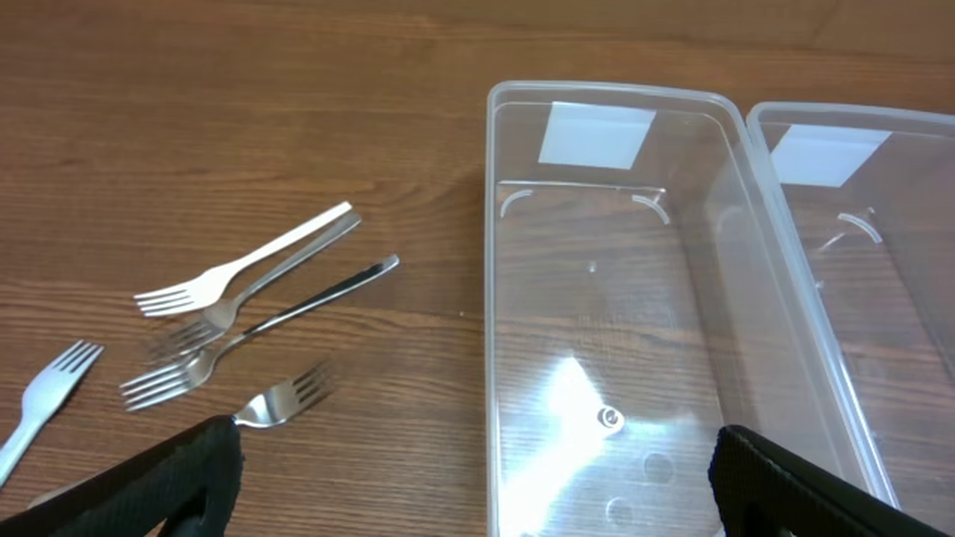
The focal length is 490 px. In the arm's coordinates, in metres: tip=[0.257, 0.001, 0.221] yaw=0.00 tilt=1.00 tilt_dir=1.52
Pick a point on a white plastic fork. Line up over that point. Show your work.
White plastic fork: at (51, 387)
Where the gripper would land: (449, 521)
Offset right in the image ≈ -0.260 m
Offset up in the image ≈ 0.073 m
Image right, in the arm's axes = (cos(yaw), sin(yaw)) = (cos(0.00), sin(0.00)) = (1.000, 0.000)
Image up, in the arm's axes = (-sin(yaw), cos(yaw)) = (0.000, 1.000)
Move = offset right × image right + offset up × image up = -0.260 × (1.000, 0.000) + 0.073 × (0.000, 1.000) = (-0.260, 0.073) m
Target = tip + move = (0.257, 0.001) + (-0.260, 0.073) = (-0.003, 0.074) m
Length of the move = √((-0.260)² + 0.073²) = 0.270 m
Lined up before moving (within 0.02 m)? 0.270 ≥ 0.02, so no
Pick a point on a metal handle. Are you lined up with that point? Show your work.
Metal handle: at (346, 285)
Where the gripper would land: (449, 521)
Offset right in the image ≈ -0.083 m
Offset up in the image ≈ 0.157 m
Image right, in the arm's axes = (cos(yaw), sin(yaw)) = (cos(0.00), sin(0.00)) = (1.000, 0.000)
Image up, in the arm's axes = (-sin(yaw), cos(yaw)) = (0.000, 1.000)
Move = offset right × image right + offset up × image up = -0.083 × (1.000, 0.000) + 0.157 × (0.000, 1.000) = (-0.083, 0.157) m
Target = tip + move = (0.257, 0.001) + (-0.083, 0.157) = (0.174, 0.158) m
Length of the move = √((-0.083)² + 0.157²) = 0.178 m
Lined up (within 0.02 m)? 0.178 ≥ 0.02, so no
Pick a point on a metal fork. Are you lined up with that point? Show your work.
Metal fork: at (181, 378)
Where the gripper would land: (449, 521)
Offset right in the image ≈ -0.183 m
Offset up in the image ≈ 0.083 m
Image right, in the arm's axes = (cos(yaw), sin(yaw)) = (cos(0.00), sin(0.00)) = (1.000, 0.000)
Image up, in the arm's axes = (-sin(yaw), cos(yaw)) = (0.000, 1.000)
Move = offset right × image right + offset up × image up = -0.183 × (1.000, 0.000) + 0.083 × (0.000, 1.000) = (-0.183, 0.083) m
Target = tip + move = (0.257, 0.001) + (-0.183, 0.083) = (0.074, 0.084) m
Length of the move = √((-0.183)² + 0.083²) = 0.201 m
Lined up (within 0.02 m)? 0.201 ≥ 0.02, so no
